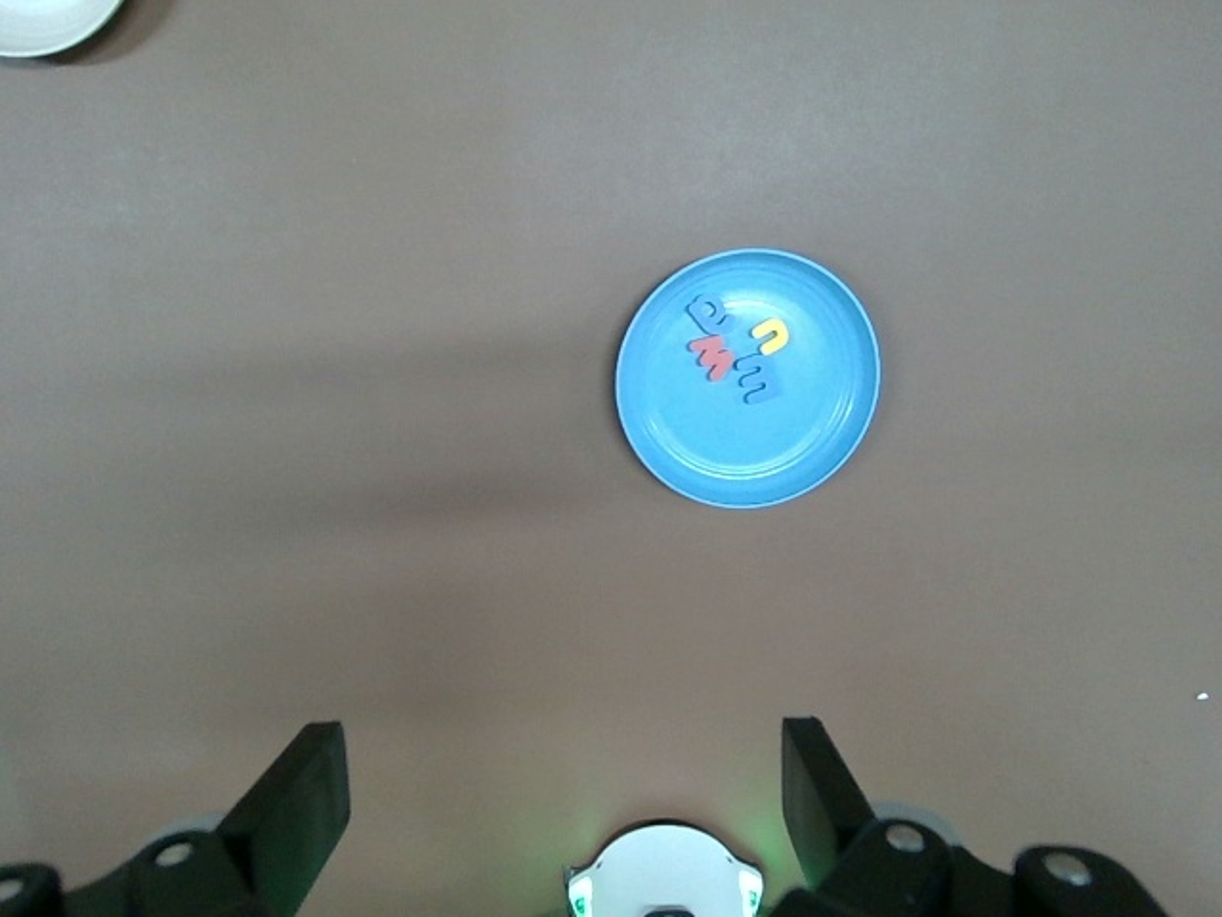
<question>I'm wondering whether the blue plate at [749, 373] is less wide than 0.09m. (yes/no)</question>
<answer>No.</answer>
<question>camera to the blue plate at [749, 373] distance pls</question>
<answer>About 56.7cm.</answer>
